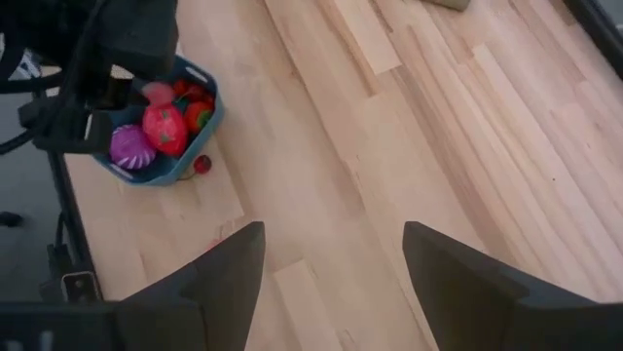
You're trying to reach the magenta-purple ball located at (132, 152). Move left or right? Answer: Left
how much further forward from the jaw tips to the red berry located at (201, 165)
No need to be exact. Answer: Around 11in
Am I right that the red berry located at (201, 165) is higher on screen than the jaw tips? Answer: Yep
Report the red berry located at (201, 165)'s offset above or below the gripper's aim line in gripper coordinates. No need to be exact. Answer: Down 3in
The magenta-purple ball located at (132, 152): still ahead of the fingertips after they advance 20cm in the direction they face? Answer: Yep
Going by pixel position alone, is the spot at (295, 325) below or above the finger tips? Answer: Below
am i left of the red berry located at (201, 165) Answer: Nope
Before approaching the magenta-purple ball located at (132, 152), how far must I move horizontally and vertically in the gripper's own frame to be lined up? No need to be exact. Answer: Left 9in, down 2in
